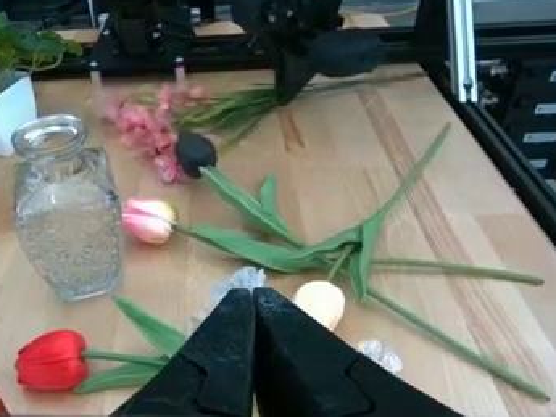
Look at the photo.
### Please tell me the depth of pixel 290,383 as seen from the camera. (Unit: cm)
Pixel 290,383 appears at a camera distance of 7.5 centimetres.

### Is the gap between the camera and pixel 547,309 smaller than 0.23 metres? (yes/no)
no

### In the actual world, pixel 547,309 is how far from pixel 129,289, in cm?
The actual distance between pixel 547,309 and pixel 129,289 is close to 29.2 centimetres.

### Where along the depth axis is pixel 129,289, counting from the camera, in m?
The range from the camera to pixel 129,289 is 0.377 metres.

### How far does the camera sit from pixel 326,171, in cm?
The camera sees pixel 326,171 at a depth of 50.8 centimetres.

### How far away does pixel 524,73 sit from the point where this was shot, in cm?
The distance from the camera to pixel 524,73 is 71.8 centimetres.

